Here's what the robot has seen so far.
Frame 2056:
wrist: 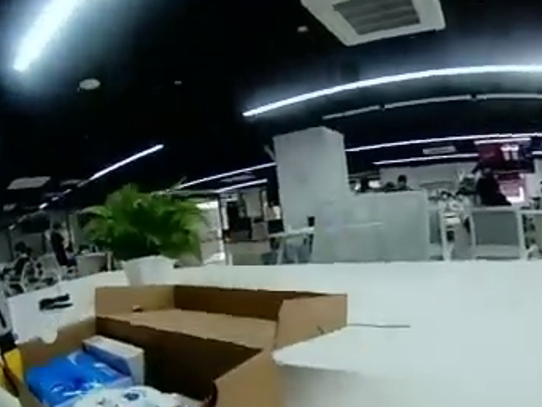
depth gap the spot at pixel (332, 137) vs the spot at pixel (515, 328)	17.2 feet
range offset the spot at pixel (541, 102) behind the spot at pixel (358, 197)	8.1 feet
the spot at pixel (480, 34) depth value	7.9 feet
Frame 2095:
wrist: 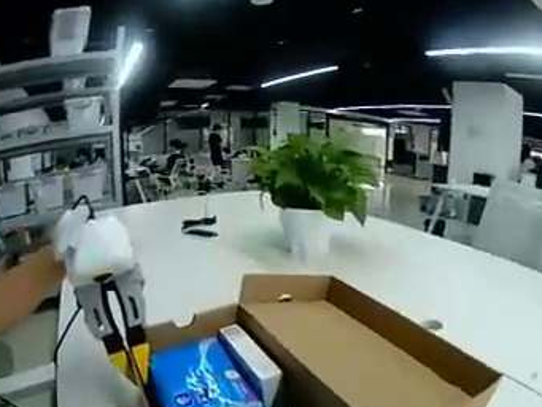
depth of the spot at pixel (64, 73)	6.7 feet
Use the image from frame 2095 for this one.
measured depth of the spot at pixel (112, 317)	1.1 feet
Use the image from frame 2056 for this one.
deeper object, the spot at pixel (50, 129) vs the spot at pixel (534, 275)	the spot at pixel (50, 129)
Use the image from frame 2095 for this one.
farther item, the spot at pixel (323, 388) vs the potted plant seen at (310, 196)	the potted plant seen at (310, 196)
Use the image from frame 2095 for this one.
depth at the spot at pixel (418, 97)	16.6 feet
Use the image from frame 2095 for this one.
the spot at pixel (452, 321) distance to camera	1.7 feet
